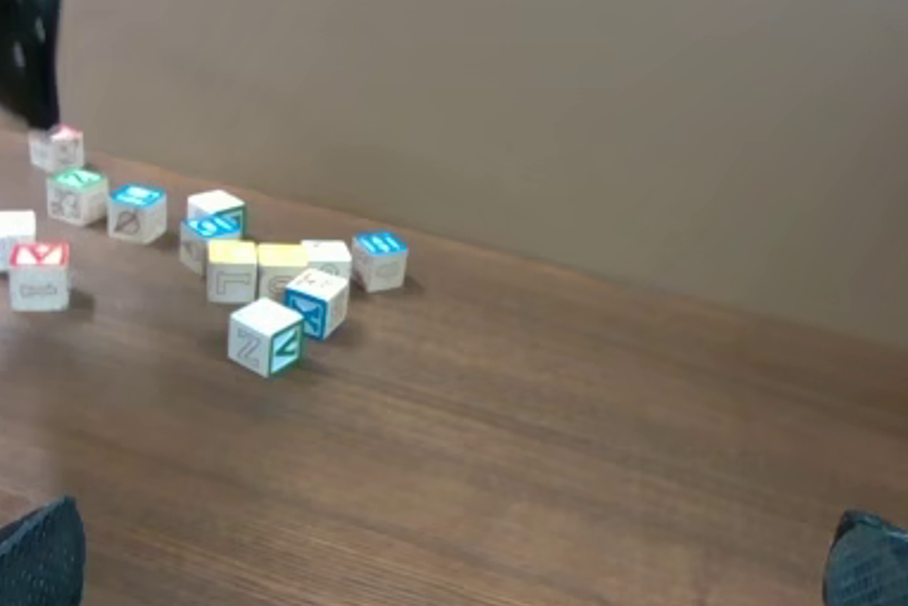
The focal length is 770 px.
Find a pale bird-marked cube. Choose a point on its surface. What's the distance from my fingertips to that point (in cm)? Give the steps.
Where the fingertips would meet: at (454, 546), depth ≈ 9.5 cm
Pale bird-marked cube: at (265, 336), depth ≈ 42.0 cm
Ahead = object depth - fingertip depth = 42.0 - 9.5 = 32.5 cm
Right of the fingertips ≈ -10.4 cm
Down from the fingertips ≈ 0.5 cm
Straight-line distance = sqrt(ahead^2 + right^2 + down^2) = sqrt(32.5^2 + (-10.4)^2 + 0.5^2) = 34.1 cm
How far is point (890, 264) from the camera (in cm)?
59.1
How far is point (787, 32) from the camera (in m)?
0.54
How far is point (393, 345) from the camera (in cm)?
48.6
